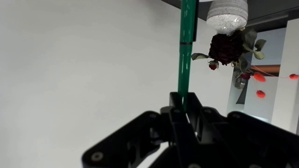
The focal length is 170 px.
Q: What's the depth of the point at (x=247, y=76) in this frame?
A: Looks like 36.0cm.
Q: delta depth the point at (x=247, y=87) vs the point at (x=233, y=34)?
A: Looks like 287.4cm.
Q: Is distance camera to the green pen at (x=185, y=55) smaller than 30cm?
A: yes
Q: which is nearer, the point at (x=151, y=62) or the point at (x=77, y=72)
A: That would be the point at (x=77, y=72).
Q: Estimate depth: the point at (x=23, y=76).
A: Its depth is about 38.1cm.
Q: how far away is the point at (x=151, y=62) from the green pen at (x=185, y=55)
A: I'd say 38.5cm.
